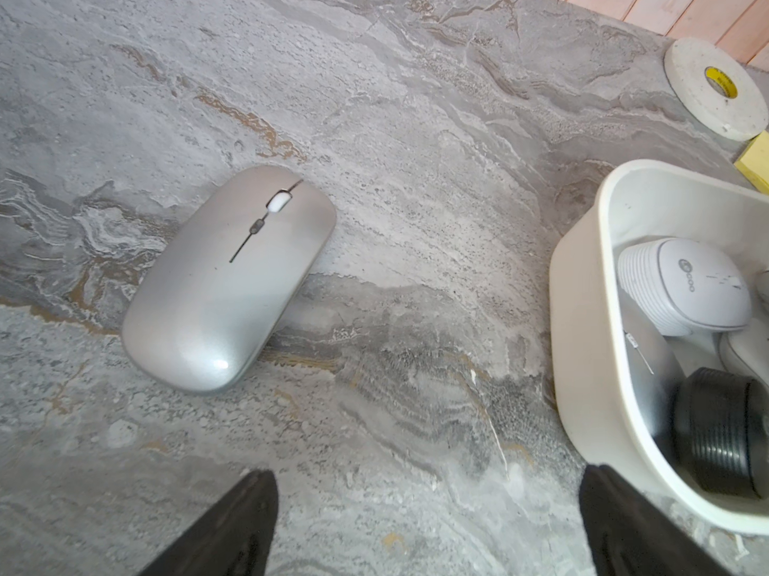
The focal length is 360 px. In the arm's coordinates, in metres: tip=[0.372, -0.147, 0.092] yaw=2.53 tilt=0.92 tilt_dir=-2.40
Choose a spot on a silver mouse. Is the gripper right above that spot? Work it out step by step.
Silver mouse: pixel (227, 276)
Spot straight below the gripper: (382, 467)
Gap right in the picture ≈ -0.075 m
Gap up in the picture ≈ 0.070 m
Picture right, in the arm's axes = (cos(yaw), sin(yaw)) = (cos(2.53), sin(2.53)) = (-0.819, 0.574)
Picture up, in the arm's axes = (-sin(yaw), cos(yaw)) = (-0.574, -0.819)
Move = gap right × picture right + gap up × picture up = -0.075 × (-0.819, 0.574) + 0.070 × (-0.574, -0.819) = (0.021, -0.100) m
Target = tip + move = (0.372, -0.147) + (0.021, -0.100) = (0.393, -0.247) m
Distance to move = √(0.021² + (-0.100)²) = 0.102 m
Lined up (within 0.02 m)? 0.102 ≥ 0.02, so no
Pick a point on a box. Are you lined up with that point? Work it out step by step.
Box: pixel (578, 339)
Spot straight below the gripper: (382, 467)
Gap right in the picture ≈ 0.087 m
Gap up in the picture ≈ 0.052 m
Picture right, in the arm's axes = (cos(yaw), sin(yaw)) = (cos(2.53), sin(2.53)) = (-0.819, 0.574)
Picture up, in the arm's axes = (-sin(yaw), cos(yaw)) = (-0.574, -0.819)
Move = gap right × picture right + gap up × picture up = 0.087 × (-0.819, 0.574) + 0.052 × (-0.574, -0.819) = (-0.101, 0.007) m
Target = tip + move = (0.372, -0.147) + (-0.101, 0.007) = (0.271, -0.140) m
Distance to move = √((-0.101)² + 0.007²) = 0.101 m
Lined up (within 0.02 m)? 0.101 ≥ 0.02, so no
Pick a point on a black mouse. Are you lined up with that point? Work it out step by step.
Black mouse: pixel (721, 438)
Spot straight below the gripper: (382, 467)
Gap right in the picture ≈ 0.151 m
Gap up in the picture ≈ 0.011 m
Picture right, in the arm's axes = (cos(yaw), sin(yaw)) = (cos(2.53), sin(2.53)) = (-0.819, 0.574)
Picture up, in the arm's axes = (-sin(yaw), cos(yaw)) = (-0.574, -0.819)
Move = gap right × picture right + gap up × picture up = 0.151 × (-0.819, 0.574) + 0.011 × (-0.574, -0.819) = (-0.130, 0.078) m
Target = tip + move = (0.372, -0.147) + (-0.130, 0.078) = (0.242, -0.069) m
Distance to move = √((-0.130)² + 0.078²) = 0.152 m
Lined up (within 0.02 m)? 0.152 ≥ 0.02, so no
